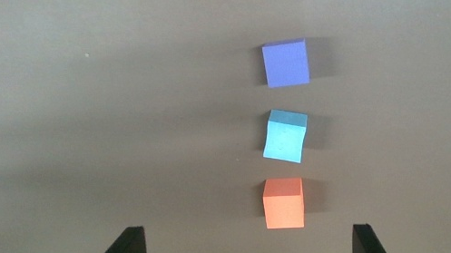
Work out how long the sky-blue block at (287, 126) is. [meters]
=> 0.079
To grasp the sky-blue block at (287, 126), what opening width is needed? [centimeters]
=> 5.6
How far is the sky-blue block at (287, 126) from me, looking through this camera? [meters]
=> 0.537
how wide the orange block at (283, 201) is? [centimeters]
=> 6.4
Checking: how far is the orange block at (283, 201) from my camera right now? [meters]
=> 0.572
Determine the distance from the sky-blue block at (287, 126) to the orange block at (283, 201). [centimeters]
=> 13.0
